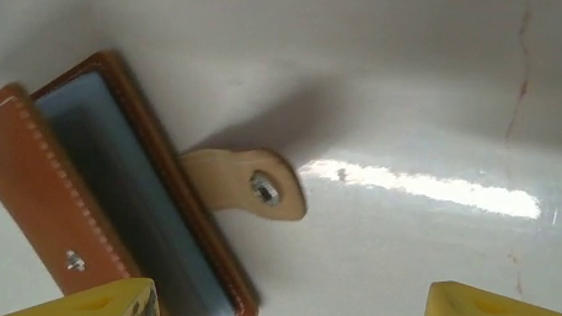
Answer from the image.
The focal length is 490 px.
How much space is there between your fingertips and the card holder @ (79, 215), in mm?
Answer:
68 mm
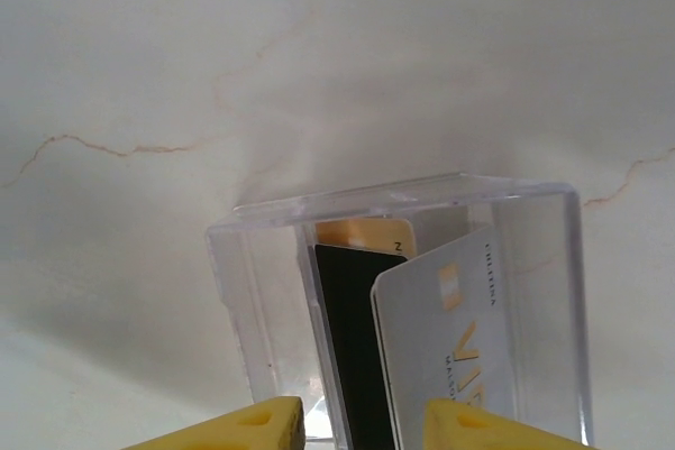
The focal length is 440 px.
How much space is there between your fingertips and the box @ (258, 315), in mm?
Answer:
103 mm
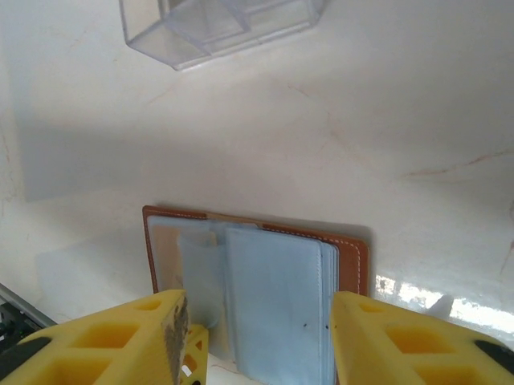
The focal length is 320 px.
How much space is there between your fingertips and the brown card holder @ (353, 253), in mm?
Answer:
70 mm
